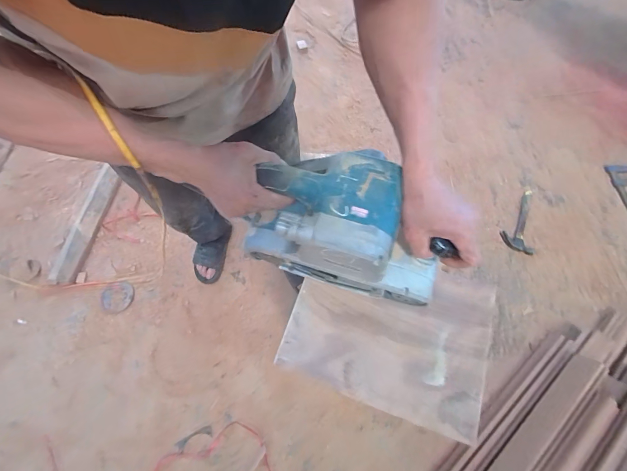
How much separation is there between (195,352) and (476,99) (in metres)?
1.779

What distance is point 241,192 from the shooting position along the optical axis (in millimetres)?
356

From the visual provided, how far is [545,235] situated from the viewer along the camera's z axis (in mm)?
1152

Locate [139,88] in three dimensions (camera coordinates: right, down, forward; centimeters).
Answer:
(-16.4, -13.8, 27.4)

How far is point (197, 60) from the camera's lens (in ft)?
0.847

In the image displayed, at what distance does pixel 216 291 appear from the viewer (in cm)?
108.7

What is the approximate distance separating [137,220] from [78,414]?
70.4cm

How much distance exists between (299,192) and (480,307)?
1.111 feet

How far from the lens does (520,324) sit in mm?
1021

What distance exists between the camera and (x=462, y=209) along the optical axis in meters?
0.337

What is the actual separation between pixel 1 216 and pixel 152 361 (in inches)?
36.33

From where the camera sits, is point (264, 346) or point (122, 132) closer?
point (122, 132)

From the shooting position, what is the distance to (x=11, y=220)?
120.6 centimetres

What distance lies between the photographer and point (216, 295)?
3.544 ft

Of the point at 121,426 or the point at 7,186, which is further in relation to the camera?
the point at 7,186

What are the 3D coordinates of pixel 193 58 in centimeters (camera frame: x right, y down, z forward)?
(-10.5, -15.5, 25.5)

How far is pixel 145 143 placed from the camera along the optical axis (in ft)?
1.063

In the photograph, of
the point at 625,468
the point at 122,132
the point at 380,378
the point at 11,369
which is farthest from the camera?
the point at 11,369

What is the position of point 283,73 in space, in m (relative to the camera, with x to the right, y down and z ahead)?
(-0.048, -0.260, 0.465)

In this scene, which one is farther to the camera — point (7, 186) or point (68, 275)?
point (7, 186)

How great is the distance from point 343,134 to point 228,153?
1.148 meters

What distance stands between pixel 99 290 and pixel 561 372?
161.9cm

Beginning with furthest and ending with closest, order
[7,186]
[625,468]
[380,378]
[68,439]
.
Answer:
[7,186], [68,439], [625,468], [380,378]
